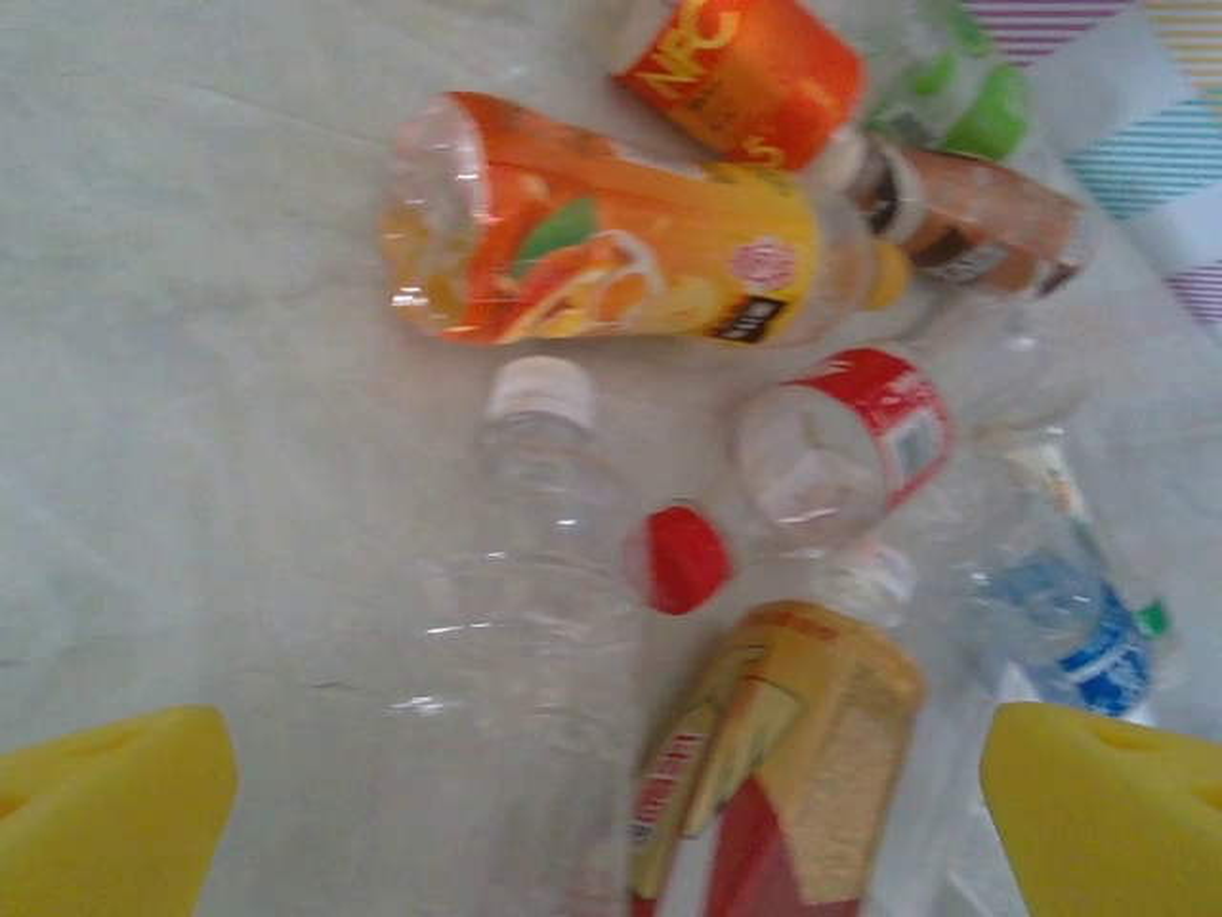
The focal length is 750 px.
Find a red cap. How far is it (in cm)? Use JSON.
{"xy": [676, 556], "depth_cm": 21.4}
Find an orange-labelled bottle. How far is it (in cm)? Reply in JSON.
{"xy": [611, 249], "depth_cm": 19.8}
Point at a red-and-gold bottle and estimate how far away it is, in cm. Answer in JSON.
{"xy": [783, 765], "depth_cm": 20.1}
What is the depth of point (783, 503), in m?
0.246
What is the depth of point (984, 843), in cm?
26.1
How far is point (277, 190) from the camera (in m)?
0.208
